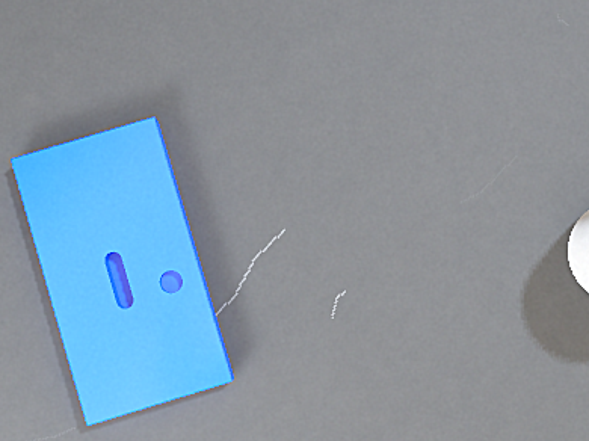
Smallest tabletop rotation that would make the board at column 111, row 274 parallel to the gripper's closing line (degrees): 74
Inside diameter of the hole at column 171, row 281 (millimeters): 9
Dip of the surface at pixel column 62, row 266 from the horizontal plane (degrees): 0
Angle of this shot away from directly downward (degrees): 4
